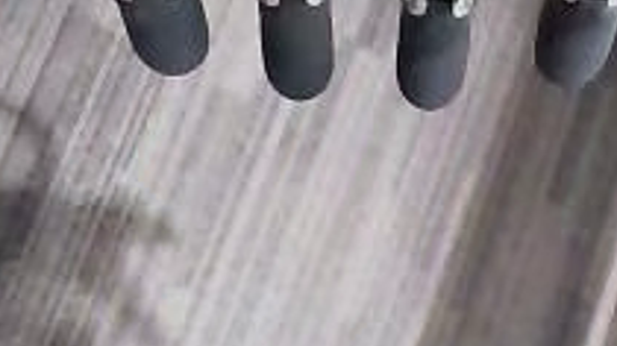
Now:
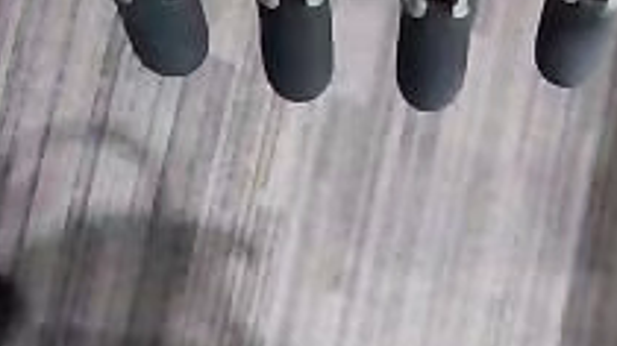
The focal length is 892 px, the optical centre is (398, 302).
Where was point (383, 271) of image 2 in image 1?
[239, 274]
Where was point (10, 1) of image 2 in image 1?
out of view
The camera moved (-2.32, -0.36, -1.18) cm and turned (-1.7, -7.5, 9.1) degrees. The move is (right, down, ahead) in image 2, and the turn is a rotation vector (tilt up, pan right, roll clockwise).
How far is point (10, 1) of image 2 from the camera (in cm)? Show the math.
In image 1: out of view, so can't triangulate
Depth ≈ 56.0 cm
